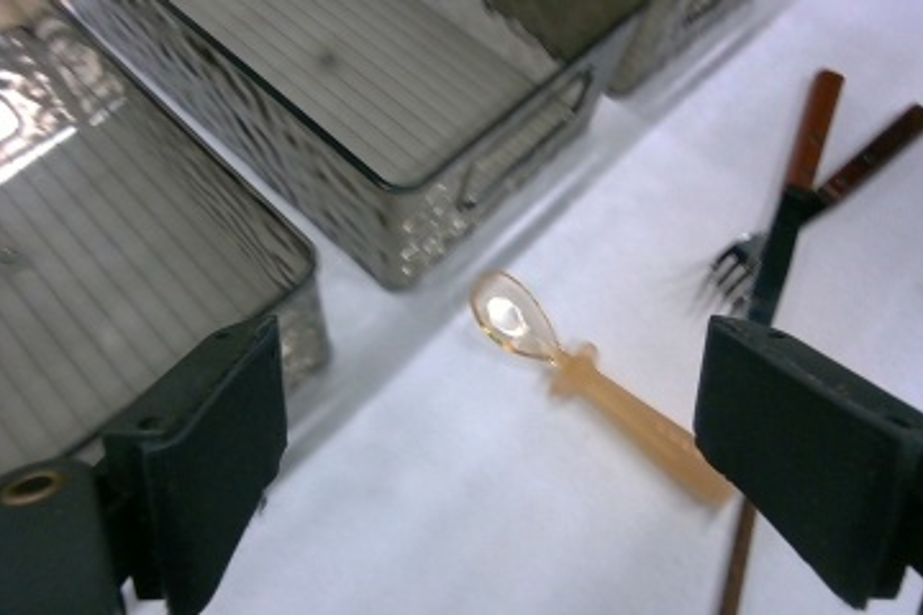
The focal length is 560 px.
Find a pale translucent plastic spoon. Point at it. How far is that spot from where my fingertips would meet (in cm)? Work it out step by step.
Where the fingertips would meet: pixel (499, 340), depth ≈ 11.2 cm
Pale translucent plastic spoon: pixel (511, 316), depth ≈ 24.8 cm
Forward = object depth − fingertip depth = 24.8 − 11.2 = 13.6 cm
Right of the fingertips ≈ 1.9 cm
Down from the fingertips ≈ -0.2 cm
Distance = √(forward² + right² + down²) = √(13.6² + 1.9² + (-0.2)²) = 13.7 cm
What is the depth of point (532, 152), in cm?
24.8
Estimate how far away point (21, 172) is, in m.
0.255
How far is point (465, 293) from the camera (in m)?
0.250
